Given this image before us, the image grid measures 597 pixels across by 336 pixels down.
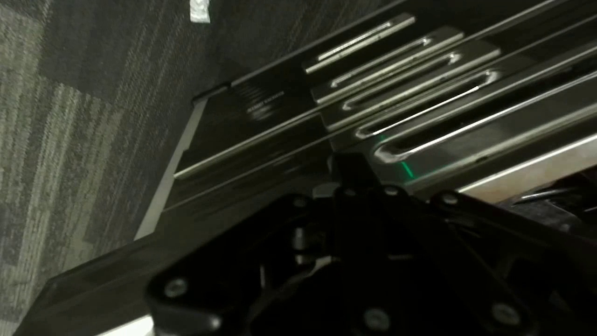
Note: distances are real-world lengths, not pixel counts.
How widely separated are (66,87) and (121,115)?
127 mm

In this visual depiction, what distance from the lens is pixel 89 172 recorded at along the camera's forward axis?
2.963ft

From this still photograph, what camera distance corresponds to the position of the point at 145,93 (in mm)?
810

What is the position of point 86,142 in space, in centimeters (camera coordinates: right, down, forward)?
(-53.7, -6.8, 86.1)

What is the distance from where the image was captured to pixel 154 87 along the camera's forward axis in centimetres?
80.5

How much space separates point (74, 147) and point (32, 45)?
246 mm

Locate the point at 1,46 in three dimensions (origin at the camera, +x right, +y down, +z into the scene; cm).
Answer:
(-63.9, -26.3, 73.2)

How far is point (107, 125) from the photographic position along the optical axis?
844 millimetres

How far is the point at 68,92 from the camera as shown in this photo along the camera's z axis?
80.0cm

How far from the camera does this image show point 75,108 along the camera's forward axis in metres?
0.82

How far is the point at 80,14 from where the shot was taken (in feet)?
2.33

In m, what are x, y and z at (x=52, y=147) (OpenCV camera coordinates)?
(-0.625, -0.055, 0.862)

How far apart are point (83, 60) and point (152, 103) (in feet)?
0.54

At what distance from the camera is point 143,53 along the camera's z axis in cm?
76.8

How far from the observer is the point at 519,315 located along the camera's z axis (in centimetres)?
6.8
